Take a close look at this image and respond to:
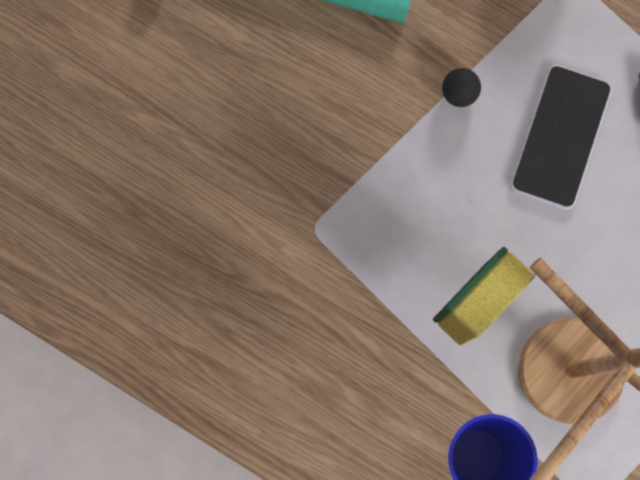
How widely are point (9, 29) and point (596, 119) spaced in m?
0.617

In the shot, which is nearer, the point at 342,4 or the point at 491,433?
the point at 491,433

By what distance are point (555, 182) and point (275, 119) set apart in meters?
0.293

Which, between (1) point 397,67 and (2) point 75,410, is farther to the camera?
(2) point 75,410

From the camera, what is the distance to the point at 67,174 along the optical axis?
1.074m

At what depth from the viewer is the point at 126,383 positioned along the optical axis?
103.9 centimetres

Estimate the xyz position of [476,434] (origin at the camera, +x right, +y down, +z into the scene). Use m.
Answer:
(0.129, 0.160, 0.863)

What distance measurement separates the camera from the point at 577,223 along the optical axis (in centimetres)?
106.4

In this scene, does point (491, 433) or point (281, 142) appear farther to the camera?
point (281, 142)

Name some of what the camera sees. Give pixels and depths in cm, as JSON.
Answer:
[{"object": "cup", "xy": [492, 450], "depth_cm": 86.1}, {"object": "phone", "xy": [561, 137], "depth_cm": 107.0}]

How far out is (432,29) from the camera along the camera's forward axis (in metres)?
1.099

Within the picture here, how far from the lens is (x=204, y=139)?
108.0 cm

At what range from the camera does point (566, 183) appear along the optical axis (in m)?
1.062

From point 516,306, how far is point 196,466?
1.016 meters

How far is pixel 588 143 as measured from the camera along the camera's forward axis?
1.069m

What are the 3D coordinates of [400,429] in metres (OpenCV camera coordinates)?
(0.079, 0.186, 1.030)

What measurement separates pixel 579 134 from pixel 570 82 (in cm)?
5.6

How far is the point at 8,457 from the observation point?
1911 mm
